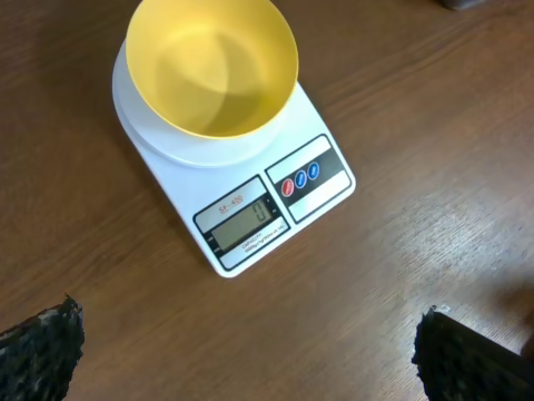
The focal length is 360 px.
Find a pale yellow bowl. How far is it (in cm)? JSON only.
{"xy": [211, 67], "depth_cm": 29.2}
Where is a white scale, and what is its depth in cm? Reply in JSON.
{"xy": [266, 212], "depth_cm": 31.3}
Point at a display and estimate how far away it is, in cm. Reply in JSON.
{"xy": [244, 217], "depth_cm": 30.7}
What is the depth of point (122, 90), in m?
0.281
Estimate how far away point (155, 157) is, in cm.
29.3
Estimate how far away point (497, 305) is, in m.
0.374
